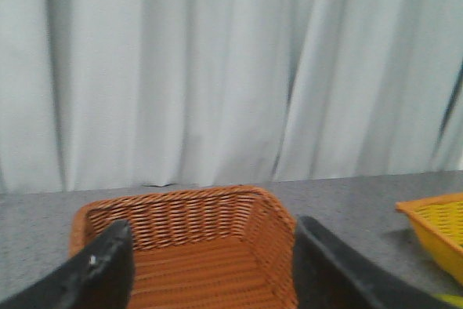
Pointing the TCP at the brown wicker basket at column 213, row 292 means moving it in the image down.
